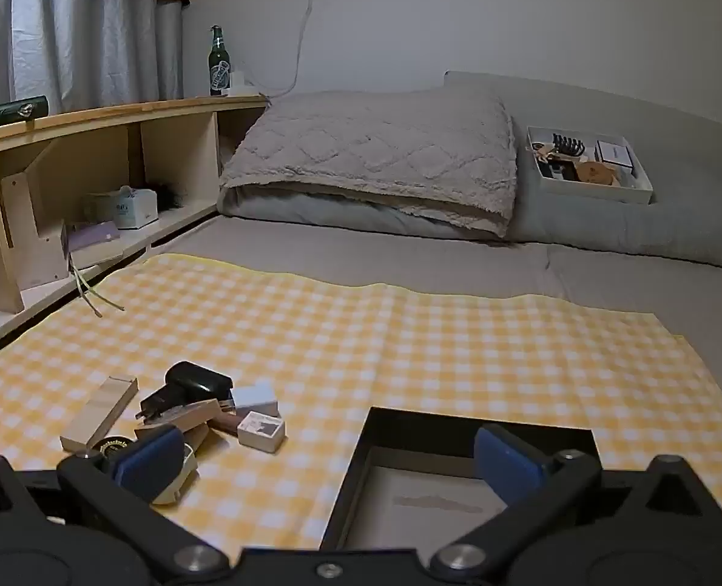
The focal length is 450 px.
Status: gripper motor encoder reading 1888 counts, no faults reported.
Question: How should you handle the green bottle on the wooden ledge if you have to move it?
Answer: Grip it gently but firmly around the body and keep it upright, since it looks like glass and could break or spill.

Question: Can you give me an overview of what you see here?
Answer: I'm looking over a bed with a yellow and white checked cloth spread across it, on which there is an open box and a small pile of assorted objects. Further back there are grey pillows and a white tray of small items, with a wooden shelf unit and a curtain on the left. A green bottle stands on top of the shelf unit.

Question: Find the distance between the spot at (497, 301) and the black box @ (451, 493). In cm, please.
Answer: 43.2 centimetres

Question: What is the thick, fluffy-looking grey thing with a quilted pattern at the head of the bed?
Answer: A pillow

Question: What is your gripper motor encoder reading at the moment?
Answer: My gripper motor encoder is reading 1888 counts.

